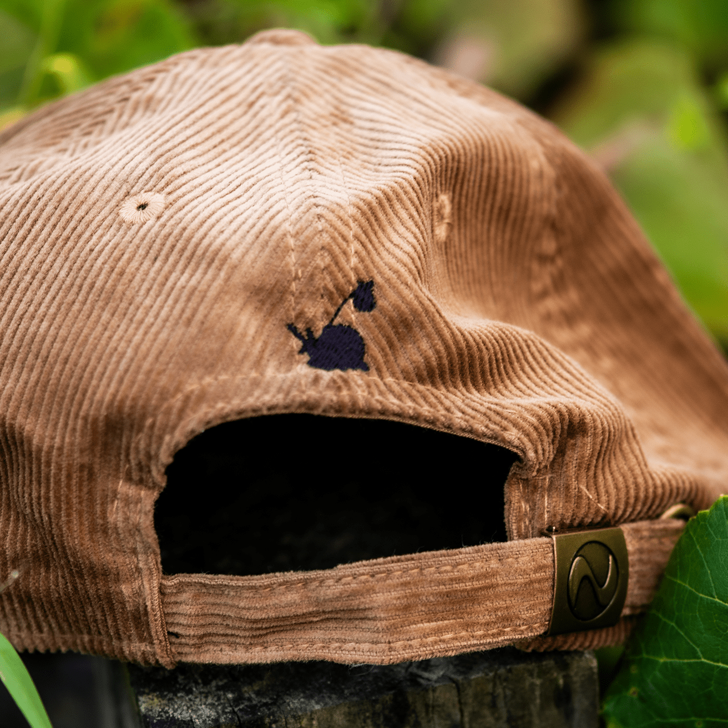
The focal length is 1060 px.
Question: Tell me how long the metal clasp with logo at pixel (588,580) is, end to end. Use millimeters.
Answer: 26 millimeters

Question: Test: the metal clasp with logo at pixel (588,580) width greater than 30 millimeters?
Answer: nope

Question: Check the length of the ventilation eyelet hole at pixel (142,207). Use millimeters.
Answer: 11 millimeters

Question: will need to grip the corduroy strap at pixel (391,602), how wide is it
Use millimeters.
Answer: 24 millimeters

